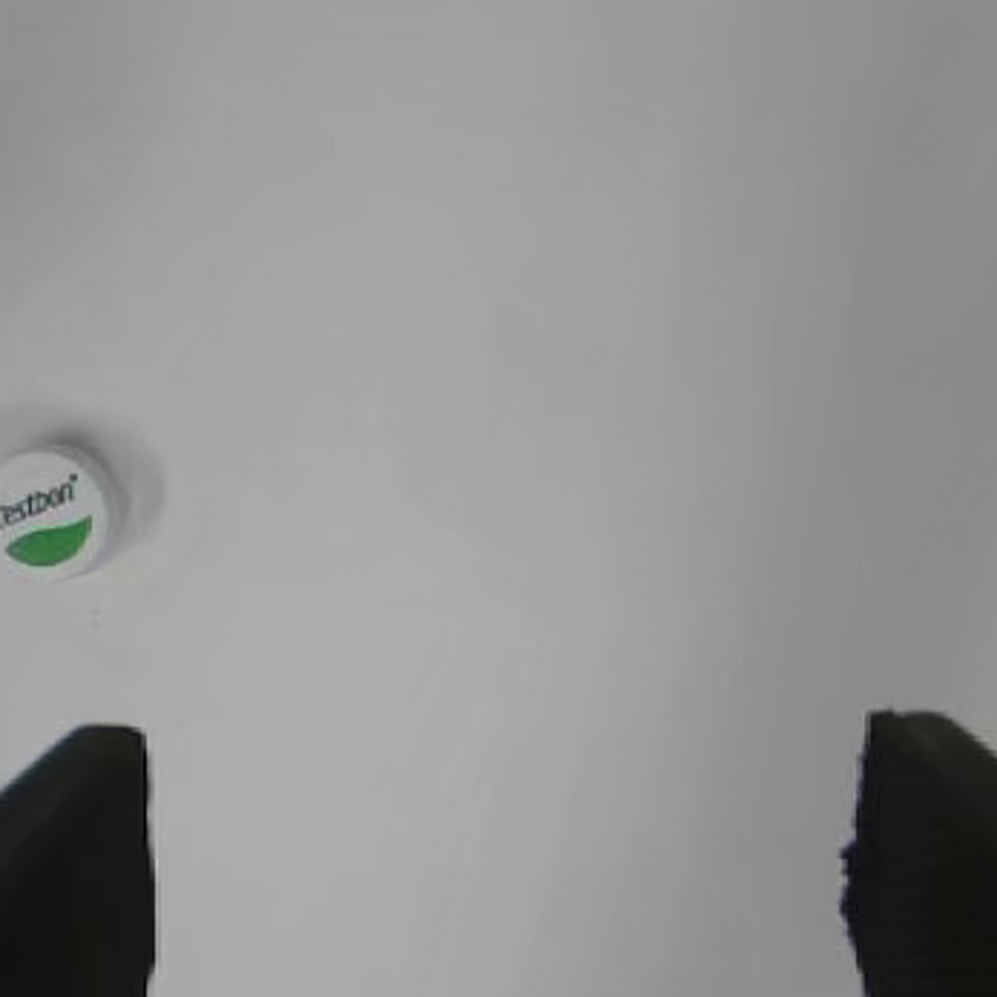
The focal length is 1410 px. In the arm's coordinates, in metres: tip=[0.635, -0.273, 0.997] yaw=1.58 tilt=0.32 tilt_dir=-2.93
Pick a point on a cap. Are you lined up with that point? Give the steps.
Cap: at (44, 507)
Where the gripper would land: (550, 542)
Offset right in the picture ≈ -0.115 m
Offset up in the picture ≈ 0.009 m
Picture right, in the arm's axes = (cos(yaw), sin(yaw)) = (cos(1.58), sin(1.58)) = (-0.009, 1.000)
Picture up, in the arm's axes = (-sin(yaw), cos(yaw)) = (-1.000, -0.009)
Move = offset right × picture right + offset up × picture up = -0.115 × (-0.009, 1.000) + 0.009 × (-1.000, -0.009) = (-0.008, -0.115) m
New position = tip + move = (0.635, -0.273) + (-0.008, -0.115) = (0.627, -0.388) m
Distance to move = √((-0.008)² + (-0.115)²) = 0.115 m
Lined up (within 0.02 m)? 0.115 ≥ 0.02, so no
